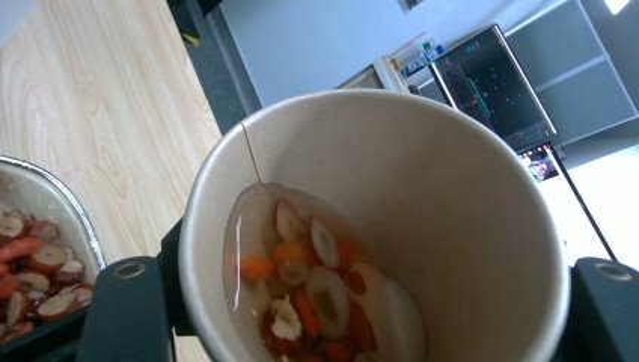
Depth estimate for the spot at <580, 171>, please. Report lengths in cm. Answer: about 210.2 centimetres
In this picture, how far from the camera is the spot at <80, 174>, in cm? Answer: about 31.8 centimetres
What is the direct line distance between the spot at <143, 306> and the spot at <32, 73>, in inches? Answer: about 15.3 inches
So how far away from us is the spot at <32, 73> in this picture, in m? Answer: about 0.322 metres
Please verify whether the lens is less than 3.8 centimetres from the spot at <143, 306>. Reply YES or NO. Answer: NO
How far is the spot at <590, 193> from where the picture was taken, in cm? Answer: about 209.5 centimetres
